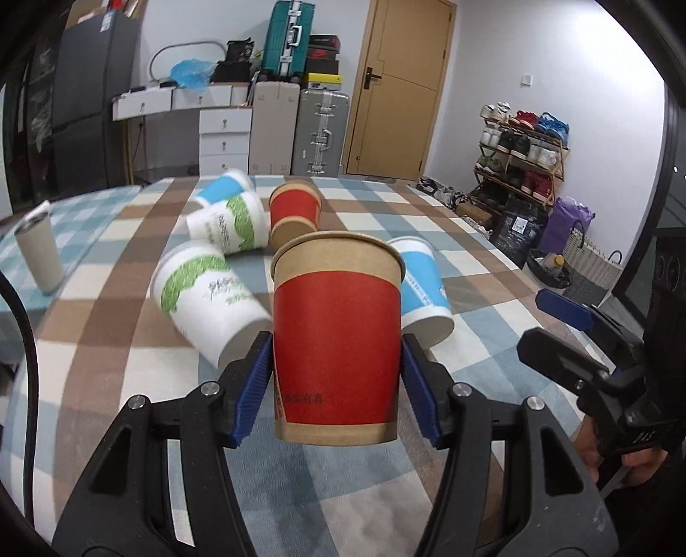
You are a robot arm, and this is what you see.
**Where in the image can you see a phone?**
not in this picture

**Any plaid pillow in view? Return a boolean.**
false

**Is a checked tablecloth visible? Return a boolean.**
true

